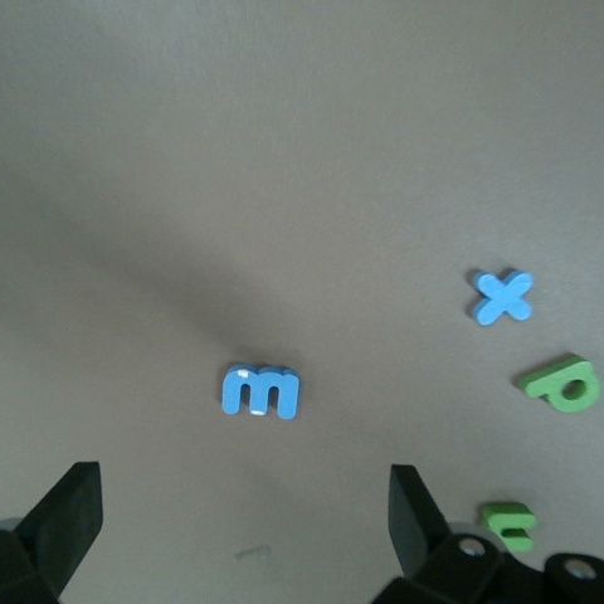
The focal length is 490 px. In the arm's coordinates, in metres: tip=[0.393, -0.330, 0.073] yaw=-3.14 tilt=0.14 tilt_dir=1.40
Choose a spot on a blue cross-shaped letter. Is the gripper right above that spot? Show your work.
Blue cross-shaped letter: at (502, 295)
Where the gripper would land: (258, 401)
Gap right in the picture ≈ 0.113 m
Gap up in the picture ≈ 0.051 m
Picture right, in the arm's axes = (cos(yaw), sin(yaw)) = (cos(-3.14), sin(-3.14)) = (-1.000, -0.002)
Picture up, in the arm's axes = (-sin(yaw), cos(yaw)) = (0.002, -1.000)
Move = gap right × picture right + gap up × picture up = 0.113 × (-1.000, -0.002) + 0.051 × (0.002, -1.000) = (-0.113, -0.051) m
New position = tip + move = (0.393, -0.330) + (-0.113, -0.051) = (0.280, -0.381) m
Length of the move = √((-0.113)² + (-0.051)²) = 0.124 m
Lined up (within 0.02 m)? 0.124 ≥ 0.02, so no
